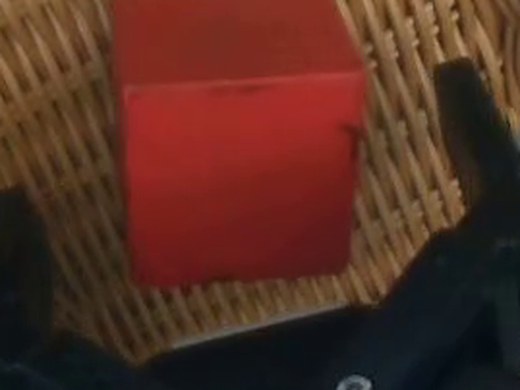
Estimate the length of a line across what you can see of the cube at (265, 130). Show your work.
True size ≈ 4.9 cm
Endpoints: (118, 141), (363, 124)
Size in pixels = sqrt((363 - 118)^2 + (141 - 124)^2) = 246 px
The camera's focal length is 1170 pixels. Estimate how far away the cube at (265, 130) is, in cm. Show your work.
Distance from the camera = focal length * true size / size in pixels = 1170 * 4.9 / 246 = 23.3 cm
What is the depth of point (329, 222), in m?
0.25
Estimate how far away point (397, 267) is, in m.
0.34
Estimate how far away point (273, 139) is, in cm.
23.8
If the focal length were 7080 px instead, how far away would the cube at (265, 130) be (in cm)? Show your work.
Distance from the camera = focal length * true size / size in pixels = 7080 * 4.9 / 246 = 141.0 cm
